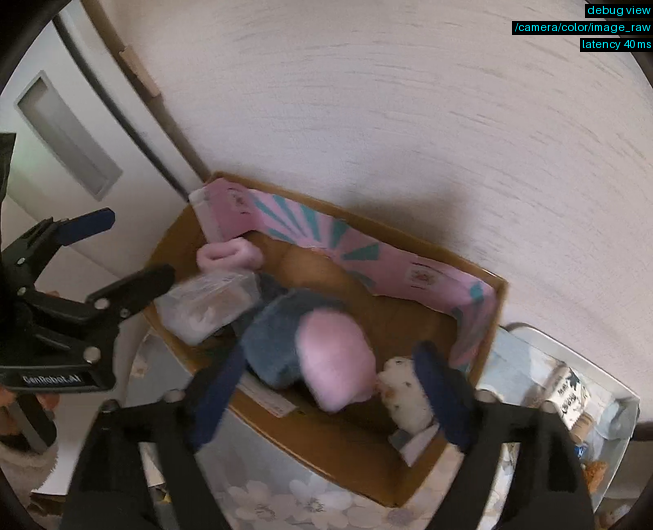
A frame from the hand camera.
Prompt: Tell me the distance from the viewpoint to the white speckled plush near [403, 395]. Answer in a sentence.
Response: From the lens, the white speckled plush near [403, 395] is about 6.0 inches away.

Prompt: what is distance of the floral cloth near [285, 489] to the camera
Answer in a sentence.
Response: From where the picture was taken, the floral cloth near [285, 489] is about 7.4 inches away.

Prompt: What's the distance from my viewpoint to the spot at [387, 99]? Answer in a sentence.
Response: In this image, the depth of the spot at [387, 99] is roughly 4.0 inches.

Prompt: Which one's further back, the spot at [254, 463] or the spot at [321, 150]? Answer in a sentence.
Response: Between the spot at [254, 463] and the spot at [321, 150], the greater distance from the camera belongs to the spot at [254, 463].

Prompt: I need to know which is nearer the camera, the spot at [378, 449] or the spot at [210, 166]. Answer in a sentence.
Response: Between the spot at [378, 449] and the spot at [210, 166], the lens is nearest to the spot at [378, 449].

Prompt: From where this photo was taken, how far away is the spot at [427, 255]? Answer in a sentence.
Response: From where the picture was taken, the spot at [427, 255] is about 6.8 inches away.

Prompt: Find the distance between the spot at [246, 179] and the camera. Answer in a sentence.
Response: Along the camera's viewing axis, the spot at [246, 179] is 9.4 inches out.

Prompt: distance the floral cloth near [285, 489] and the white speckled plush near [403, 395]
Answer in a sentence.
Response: The direct distance between the floral cloth near [285, 489] and the white speckled plush near [403, 395] works out to 6.9 inches.

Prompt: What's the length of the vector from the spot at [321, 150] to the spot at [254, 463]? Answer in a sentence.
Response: The distance from the spot at [321, 150] to the spot at [254, 463] is 12.0 inches.

